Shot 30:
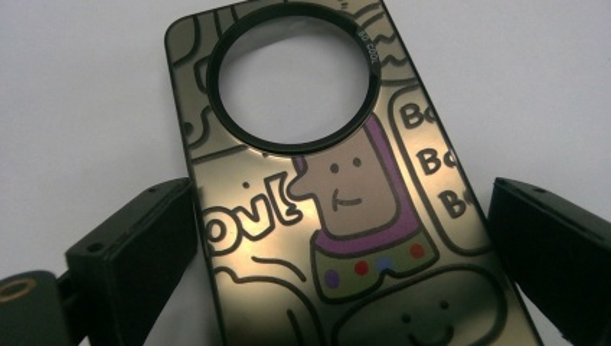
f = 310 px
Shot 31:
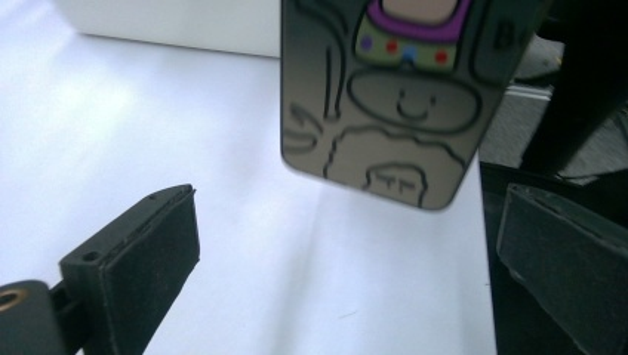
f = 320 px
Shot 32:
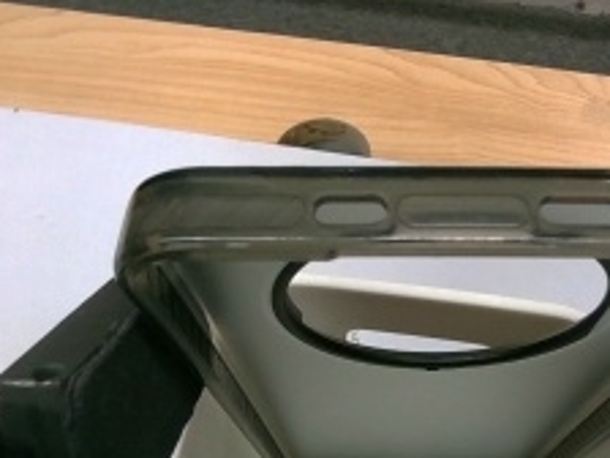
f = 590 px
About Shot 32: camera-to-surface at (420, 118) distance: 31.6 centimetres
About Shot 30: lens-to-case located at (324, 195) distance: 9.0 centimetres
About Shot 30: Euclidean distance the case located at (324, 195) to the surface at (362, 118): 2.6 centimetres
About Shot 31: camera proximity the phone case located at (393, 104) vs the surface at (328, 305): The phone case located at (393, 104)
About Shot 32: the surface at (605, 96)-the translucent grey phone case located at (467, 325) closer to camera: The translucent grey phone case located at (467, 325)
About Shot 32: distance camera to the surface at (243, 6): 134.6 centimetres
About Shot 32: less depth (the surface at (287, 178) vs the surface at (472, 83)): The surface at (287, 178)
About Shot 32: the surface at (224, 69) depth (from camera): 34.7 centimetres
